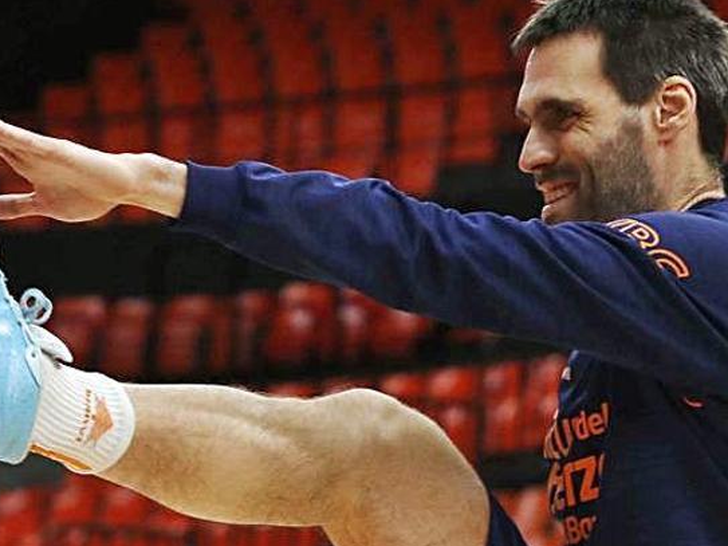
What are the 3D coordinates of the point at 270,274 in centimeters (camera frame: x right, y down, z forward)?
(-41, 1, 1600)

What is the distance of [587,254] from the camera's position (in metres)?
4.57

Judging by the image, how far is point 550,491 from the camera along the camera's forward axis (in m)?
5.47

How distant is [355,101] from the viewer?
18.0m

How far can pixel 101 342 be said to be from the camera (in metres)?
15.8

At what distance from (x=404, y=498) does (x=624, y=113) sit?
631 mm

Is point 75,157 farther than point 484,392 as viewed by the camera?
No

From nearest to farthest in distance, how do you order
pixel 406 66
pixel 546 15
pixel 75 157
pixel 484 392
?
pixel 75 157, pixel 546 15, pixel 484 392, pixel 406 66

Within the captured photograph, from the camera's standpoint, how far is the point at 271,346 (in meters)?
15.6

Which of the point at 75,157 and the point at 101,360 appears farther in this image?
the point at 101,360

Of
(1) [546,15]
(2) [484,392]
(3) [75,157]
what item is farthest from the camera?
(2) [484,392]

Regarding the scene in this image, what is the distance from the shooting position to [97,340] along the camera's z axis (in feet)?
51.9

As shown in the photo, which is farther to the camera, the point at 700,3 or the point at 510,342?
the point at 510,342

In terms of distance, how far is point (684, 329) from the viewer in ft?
15.2

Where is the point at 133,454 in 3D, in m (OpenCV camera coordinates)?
(-0.31, 0.24, 4.90)

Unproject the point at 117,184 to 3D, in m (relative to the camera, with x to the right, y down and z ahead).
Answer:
(-0.30, -0.11, 4.42)

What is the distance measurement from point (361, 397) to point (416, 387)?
9634 millimetres

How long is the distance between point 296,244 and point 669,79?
897 millimetres

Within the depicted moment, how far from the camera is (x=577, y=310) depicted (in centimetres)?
455

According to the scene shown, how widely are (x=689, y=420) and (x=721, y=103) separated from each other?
576 mm

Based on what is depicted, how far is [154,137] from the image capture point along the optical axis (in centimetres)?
1827

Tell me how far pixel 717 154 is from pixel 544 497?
7836mm

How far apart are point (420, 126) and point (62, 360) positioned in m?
12.7
